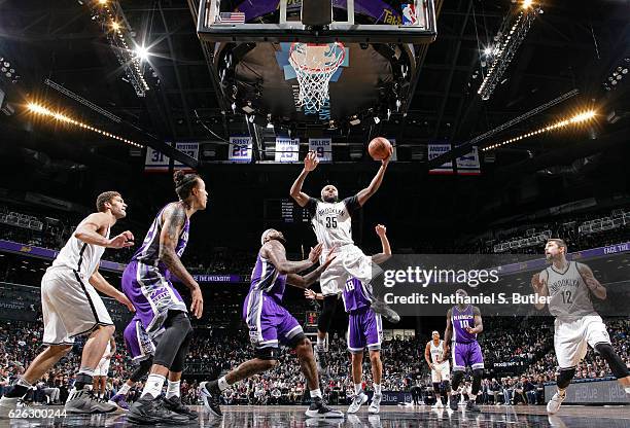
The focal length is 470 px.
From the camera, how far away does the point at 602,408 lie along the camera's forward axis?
31.0ft

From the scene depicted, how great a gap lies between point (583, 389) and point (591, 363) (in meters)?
3.20

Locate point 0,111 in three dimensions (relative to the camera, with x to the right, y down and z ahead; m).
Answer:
(-11.51, -3.75, 17.31)

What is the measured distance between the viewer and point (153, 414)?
3.20 meters

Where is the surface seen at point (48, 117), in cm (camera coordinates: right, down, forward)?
(-1012, -366, 1800)

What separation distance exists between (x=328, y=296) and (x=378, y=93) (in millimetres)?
3464

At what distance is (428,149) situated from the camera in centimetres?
2092

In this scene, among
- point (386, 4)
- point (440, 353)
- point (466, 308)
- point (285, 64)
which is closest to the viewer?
point (386, 4)

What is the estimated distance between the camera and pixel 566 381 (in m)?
5.59

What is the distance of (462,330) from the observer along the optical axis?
28.1 feet

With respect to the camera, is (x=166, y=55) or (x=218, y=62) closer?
(x=218, y=62)

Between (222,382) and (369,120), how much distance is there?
5.05m

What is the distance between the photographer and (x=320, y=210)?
5.97m

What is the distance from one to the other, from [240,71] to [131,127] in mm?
11706

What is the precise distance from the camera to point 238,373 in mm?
4625

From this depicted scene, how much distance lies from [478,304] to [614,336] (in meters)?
7.24

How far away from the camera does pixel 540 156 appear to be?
20.3 metres

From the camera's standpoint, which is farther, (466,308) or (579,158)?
(579,158)

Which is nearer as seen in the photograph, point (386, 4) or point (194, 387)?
point (386, 4)

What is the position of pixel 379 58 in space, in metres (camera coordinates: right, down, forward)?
(0.95, -2.31, 7.01)

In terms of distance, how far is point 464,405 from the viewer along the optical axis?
962 centimetres

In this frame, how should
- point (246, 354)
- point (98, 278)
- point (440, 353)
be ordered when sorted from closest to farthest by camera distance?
point (98, 278), point (440, 353), point (246, 354)

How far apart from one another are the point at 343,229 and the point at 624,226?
20851 millimetres
